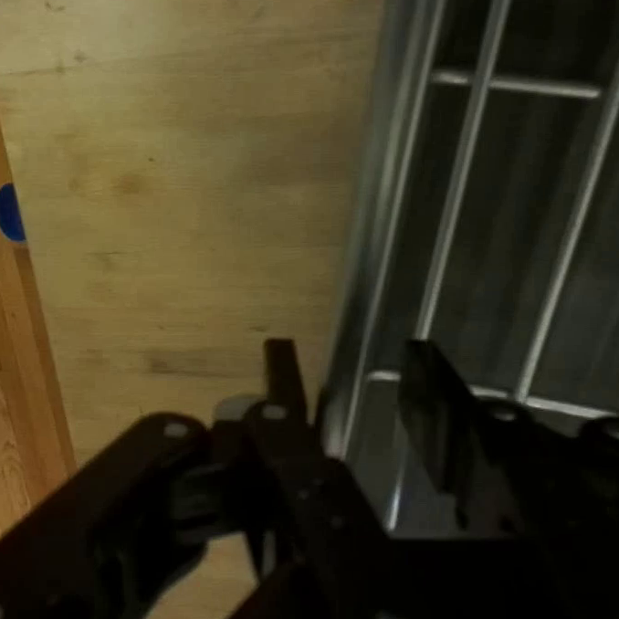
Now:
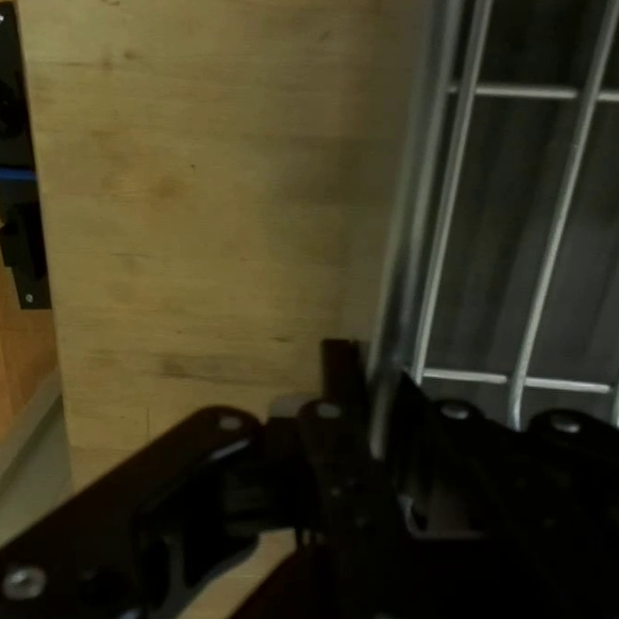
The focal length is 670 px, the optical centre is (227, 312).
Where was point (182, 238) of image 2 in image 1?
[150, 233]
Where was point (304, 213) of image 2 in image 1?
[264, 196]
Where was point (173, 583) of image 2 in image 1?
on the gripper
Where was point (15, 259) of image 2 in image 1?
hidden
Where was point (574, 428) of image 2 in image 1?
on the gripper
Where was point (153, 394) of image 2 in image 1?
[144, 393]
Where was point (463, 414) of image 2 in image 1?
on the gripper
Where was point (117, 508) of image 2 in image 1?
on the gripper
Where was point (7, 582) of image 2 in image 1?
on the gripper
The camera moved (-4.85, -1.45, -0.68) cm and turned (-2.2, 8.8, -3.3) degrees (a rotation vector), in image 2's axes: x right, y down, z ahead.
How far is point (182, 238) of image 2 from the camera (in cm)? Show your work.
Same point in image 1: (150, 233)
Lens distortion: small
Without the rotation = (150, 233) rotated by (2.2, -8.8, 3.3) degrees = (48, 196)
Disparity in x = 48 - 182 = -134 px
Pixels from centre = 48 - 227 = -179 px
Depth = (focal length * move right - pixels from centre * move ahead) / disparity = (670 * (-4.85) - (-179) * (-0.68)) / (-134) = (-3249.5 - 121.72) / (-134) = -3371.22 / (-134) = 25.2 cm
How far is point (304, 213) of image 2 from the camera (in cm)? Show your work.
Same point in image 1: (264, 196)
Lens distortion: small
Without the rotation = (264, 196) rotated by (2.2, -8.8, 3.3) degrees = (168, 168)
Disparity in x = 168 - 304 = -136 px
Pixels from centre = 168 - 227 = -59 px
Depth = (focal length * move right - pixels from centre * move ahead) / disparity = (670 * (-4.85) - (-59) * (-0.68)) / (-136) = (-3249.5 - 40.12) / (-136) = -3289.62 / (-136) = 24.2 cm
